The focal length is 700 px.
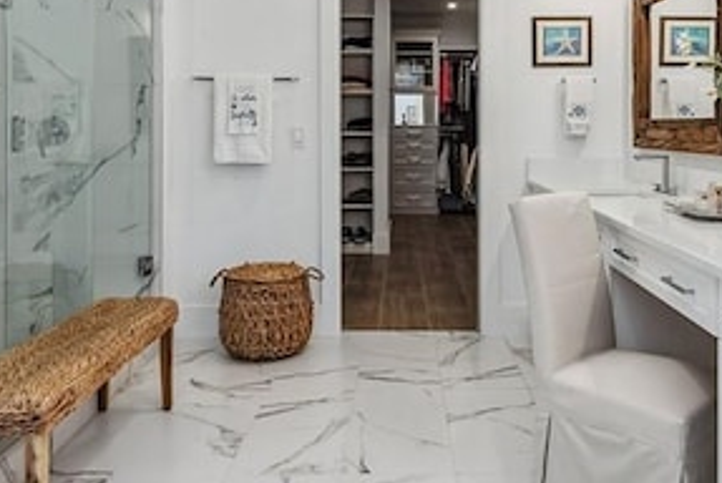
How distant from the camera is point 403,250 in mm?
6450

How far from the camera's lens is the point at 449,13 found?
26.9 ft

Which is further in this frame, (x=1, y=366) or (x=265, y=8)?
(x=265, y=8)

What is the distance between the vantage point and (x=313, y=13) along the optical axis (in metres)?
3.76

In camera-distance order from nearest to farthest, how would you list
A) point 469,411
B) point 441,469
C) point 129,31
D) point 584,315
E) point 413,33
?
point 584,315 → point 441,469 → point 469,411 → point 129,31 → point 413,33

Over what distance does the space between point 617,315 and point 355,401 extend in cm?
123

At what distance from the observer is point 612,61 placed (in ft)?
12.0

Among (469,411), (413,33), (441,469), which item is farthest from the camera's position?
(413,33)

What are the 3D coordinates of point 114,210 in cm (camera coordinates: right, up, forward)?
(-123, 19, 364)

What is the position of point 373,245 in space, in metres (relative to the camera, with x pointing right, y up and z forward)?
(0.13, 0.00, 6.31)

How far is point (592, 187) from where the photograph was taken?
3.71 meters

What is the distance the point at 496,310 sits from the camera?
3.95 meters

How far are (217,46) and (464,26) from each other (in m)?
5.33

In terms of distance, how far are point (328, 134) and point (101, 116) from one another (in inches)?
45.2

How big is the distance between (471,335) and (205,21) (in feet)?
7.57

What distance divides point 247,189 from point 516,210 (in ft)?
7.06

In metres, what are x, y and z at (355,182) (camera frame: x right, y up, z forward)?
(-0.03, 0.58, 6.52)

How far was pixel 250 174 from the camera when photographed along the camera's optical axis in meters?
3.94

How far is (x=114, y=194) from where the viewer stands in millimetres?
3642

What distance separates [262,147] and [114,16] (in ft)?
3.28

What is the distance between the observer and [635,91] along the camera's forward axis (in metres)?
3.48

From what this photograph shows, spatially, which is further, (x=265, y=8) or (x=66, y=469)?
(x=265, y=8)
